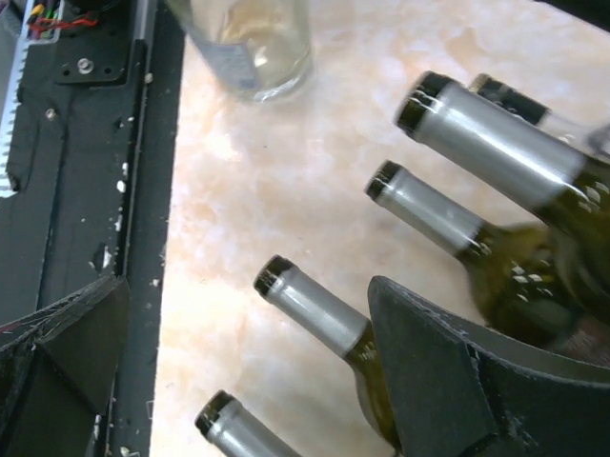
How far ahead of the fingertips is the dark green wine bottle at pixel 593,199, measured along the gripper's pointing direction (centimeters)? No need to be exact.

about 3 cm

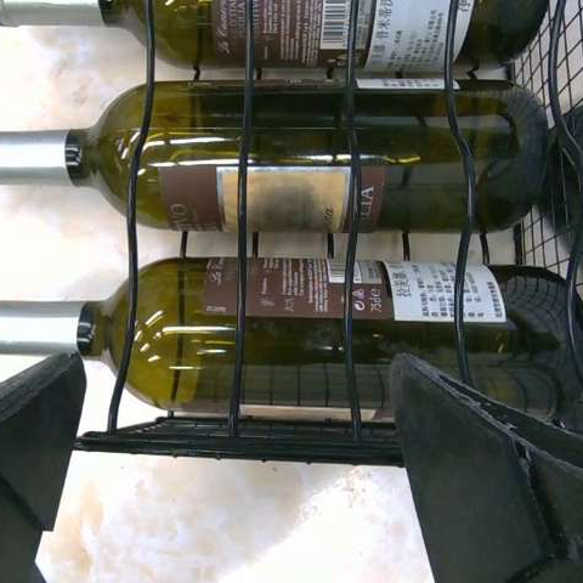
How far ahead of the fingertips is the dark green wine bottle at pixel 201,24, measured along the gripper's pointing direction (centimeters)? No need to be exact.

about 19 cm

